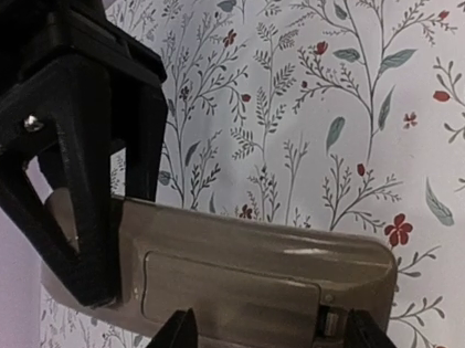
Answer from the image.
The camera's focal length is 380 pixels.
Q: Left or right: which way must the jaws travel to line up with the floral cloth @ column 365, row 85? Tell me briefly.
A: Right!
Q: How far should I advance the hand so its fingertips are level with the floral cloth @ column 365, row 85 (centimetres)? No need to be exact. Tell me briefly.
A: 19 cm more.
Q: What is the vertical displacement of the floral cloth @ column 365, row 85 from the gripper axis in the gripper's frame (centimetres)? No need to be exact. Tell me briefly.
A: Approximately 1 cm up.
